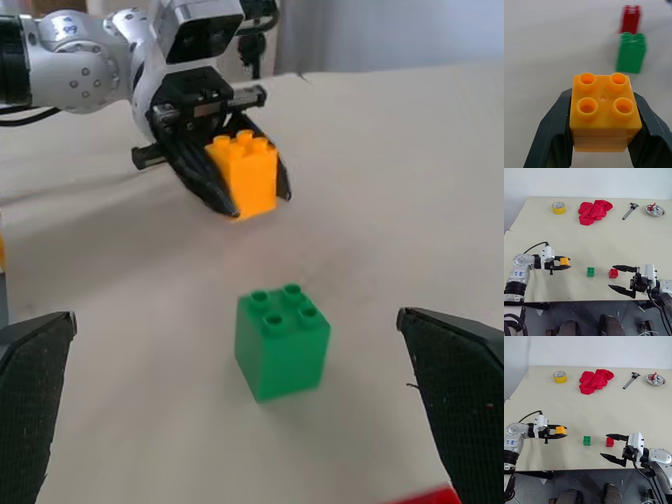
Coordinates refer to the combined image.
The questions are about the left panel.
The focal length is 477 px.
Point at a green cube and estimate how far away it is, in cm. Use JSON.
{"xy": [283, 340], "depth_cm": 19.0}
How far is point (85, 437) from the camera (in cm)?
19.2
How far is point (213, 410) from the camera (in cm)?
20.4
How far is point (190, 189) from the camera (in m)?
0.324
